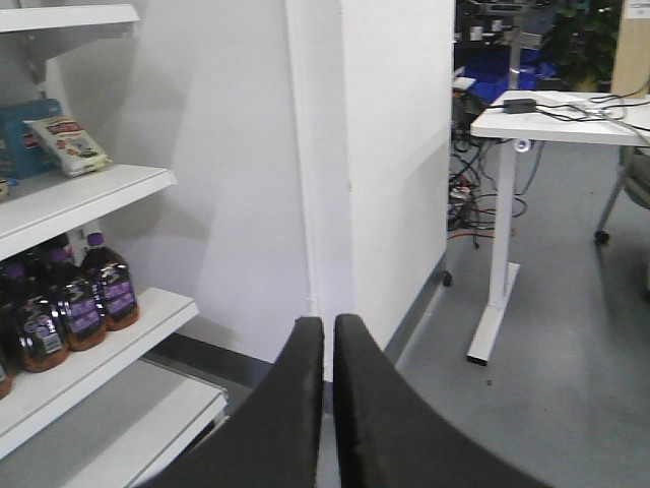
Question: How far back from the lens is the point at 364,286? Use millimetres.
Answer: 1260 millimetres

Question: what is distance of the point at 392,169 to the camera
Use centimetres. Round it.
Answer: 134 centimetres

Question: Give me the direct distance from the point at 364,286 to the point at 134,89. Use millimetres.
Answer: 748 millimetres

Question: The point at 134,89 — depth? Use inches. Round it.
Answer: 49 inches

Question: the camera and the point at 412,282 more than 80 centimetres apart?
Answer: Yep

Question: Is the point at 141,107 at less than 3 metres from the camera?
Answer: Yep

